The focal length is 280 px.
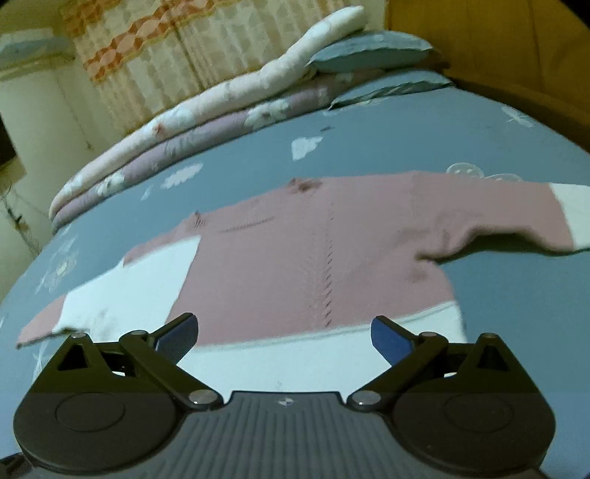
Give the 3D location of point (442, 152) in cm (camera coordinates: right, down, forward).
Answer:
(22.8, -13.6, 37.0)

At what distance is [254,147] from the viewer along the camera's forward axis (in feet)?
2.268

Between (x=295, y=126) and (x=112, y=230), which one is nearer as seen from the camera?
(x=112, y=230)

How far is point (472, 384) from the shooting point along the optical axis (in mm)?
54

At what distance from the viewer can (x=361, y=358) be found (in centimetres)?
17.2

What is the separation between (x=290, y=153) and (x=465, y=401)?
1.800 ft

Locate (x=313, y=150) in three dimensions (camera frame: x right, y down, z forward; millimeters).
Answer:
(37, -176, 526)

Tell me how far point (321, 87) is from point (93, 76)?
8.173 ft

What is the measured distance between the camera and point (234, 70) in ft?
6.280

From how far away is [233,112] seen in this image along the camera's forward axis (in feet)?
2.885

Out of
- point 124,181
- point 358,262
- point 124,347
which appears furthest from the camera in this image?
point 124,181

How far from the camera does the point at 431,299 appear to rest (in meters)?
0.183

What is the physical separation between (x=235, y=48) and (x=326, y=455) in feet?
7.901

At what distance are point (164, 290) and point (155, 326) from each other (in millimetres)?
60

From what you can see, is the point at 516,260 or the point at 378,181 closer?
the point at 516,260

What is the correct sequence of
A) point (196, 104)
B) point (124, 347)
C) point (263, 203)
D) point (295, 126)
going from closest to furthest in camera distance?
point (124, 347) < point (263, 203) < point (295, 126) < point (196, 104)

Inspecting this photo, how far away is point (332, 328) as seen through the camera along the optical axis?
7.87 inches

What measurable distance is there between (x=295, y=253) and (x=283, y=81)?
29.01 inches

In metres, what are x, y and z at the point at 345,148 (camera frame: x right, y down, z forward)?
(0.093, -0.168, 0.483)

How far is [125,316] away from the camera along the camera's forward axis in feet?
0.987

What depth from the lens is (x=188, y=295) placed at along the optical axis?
0.292 m

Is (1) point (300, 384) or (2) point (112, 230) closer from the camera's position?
(1) point (300, 384)

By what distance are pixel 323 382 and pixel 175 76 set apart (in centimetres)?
252.1
